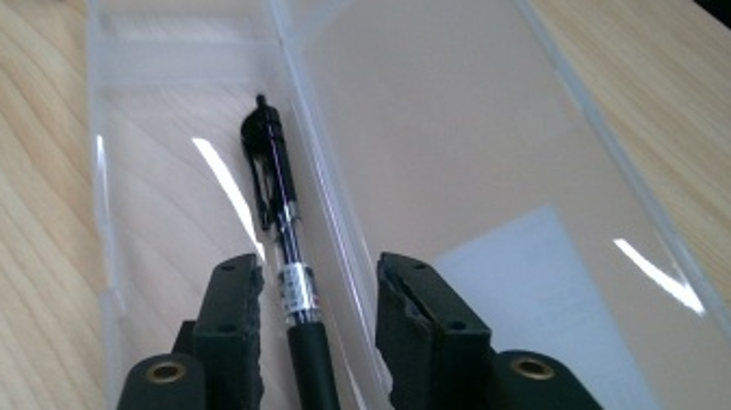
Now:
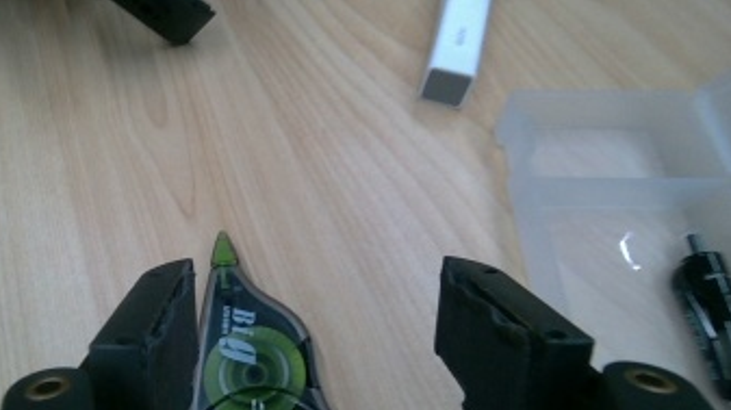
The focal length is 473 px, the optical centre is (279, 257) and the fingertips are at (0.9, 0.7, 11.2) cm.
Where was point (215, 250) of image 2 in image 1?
out of view
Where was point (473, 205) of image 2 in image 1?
[58, 84]
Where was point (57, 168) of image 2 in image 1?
out of view
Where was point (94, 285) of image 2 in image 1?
out of view
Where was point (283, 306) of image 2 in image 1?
out of view
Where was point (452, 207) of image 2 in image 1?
[33, 86]
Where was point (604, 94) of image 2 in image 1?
out of view
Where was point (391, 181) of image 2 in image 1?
out of view
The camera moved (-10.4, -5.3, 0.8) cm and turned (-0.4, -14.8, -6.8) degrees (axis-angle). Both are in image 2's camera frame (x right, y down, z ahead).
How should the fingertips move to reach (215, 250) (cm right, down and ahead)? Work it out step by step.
Match in image 1: out of view, so can't triangulate
Depth by eye ≈ 16.3 cm
Right of the camera = (x - centre x) × depth / focal length = (215 - 279) × 16.3 / 473 = -2.2 cm
Down from the camera = (y - centre y) × depth / focal length = (250 - 257) × 16.3 / 473 = -0.2 cm
From the fingertips = (right, down, depth) - fingertips = (-2.2, -0.2, 16.3) - (0.9, 0.7, 11.2) = (-3.1, -0.9, 5.1) cm
If I closed now, would that point be between the fingertips? no
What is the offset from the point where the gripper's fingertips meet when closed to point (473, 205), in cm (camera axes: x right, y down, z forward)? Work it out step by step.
Match in image 1: (58, 84)
Lens distortion: small
With the camera's turn undone = (58, 84) rotated by (0.4, 14.8, 6.8) degrees = (213, 77)
Disparity in x = 213 - 473 = -260 px
Pixels from centre = 213 - 279 = -66 px
Depth = (focal length × move right - pixels from centre × move ahead) / disparity = (473 × (-10.4) - (-66) × 0.8) / (-260) = (-4919.2 - (-52.8)) / (-260) = -4866.4 / (-260) = 18.7 cm
Right of the camera = (x - centre x) × depth / focal length = (473 - 279) × 18.7 / 473 = 7.7 cm
Down from the camera = (y - centre y) × depth / focal length = (205 - 257) × 18.7 / 473 = -2.1 cm
From the fingertips = (right, down, depth) - fingertips = (7.7, -2.1, 18.7) - (0.9, 0.7, 11.2) = (6.8, -2.8, 7.5) cm
If I closed now, would that point be between the fingertips? no
